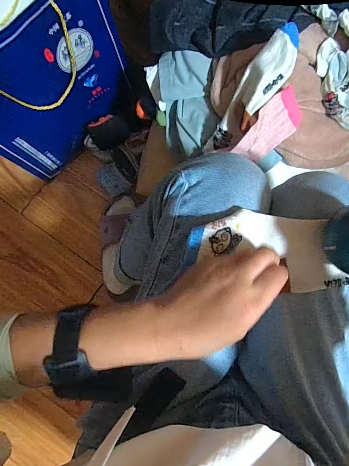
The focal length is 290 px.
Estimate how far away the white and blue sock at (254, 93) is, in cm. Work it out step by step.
Edges: (298, 33), (209, 142)
True size ≈ 20.7 cm
Size in pixels = √((298 − 209)² + (142 − 33)²) = 141 px
Depth = focal length × true size / size in pixels = 290 × 20.7 / 141 = 42.6 cm
